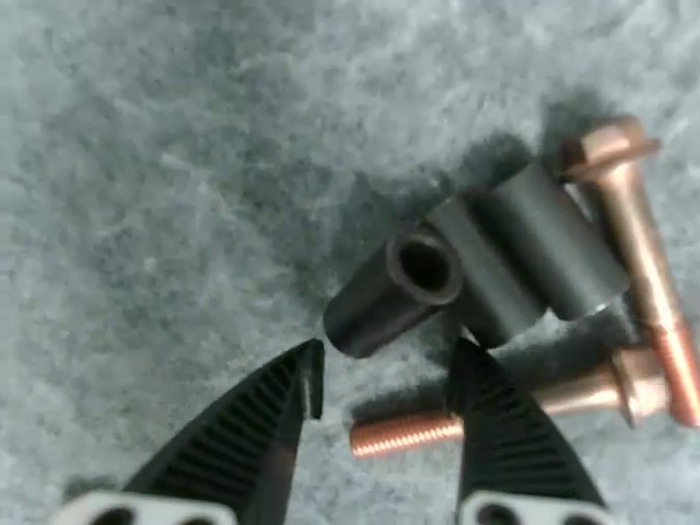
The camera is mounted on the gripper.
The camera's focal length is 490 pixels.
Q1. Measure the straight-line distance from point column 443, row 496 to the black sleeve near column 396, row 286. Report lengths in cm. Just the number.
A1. 7.0

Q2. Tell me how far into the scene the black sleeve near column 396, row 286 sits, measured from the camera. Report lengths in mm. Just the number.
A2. 95

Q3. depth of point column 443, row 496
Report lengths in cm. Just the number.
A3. 13.1

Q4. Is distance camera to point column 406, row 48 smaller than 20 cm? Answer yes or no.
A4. Yes.

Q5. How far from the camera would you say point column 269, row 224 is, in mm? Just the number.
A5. 126

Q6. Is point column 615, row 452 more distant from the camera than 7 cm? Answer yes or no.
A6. Yes.

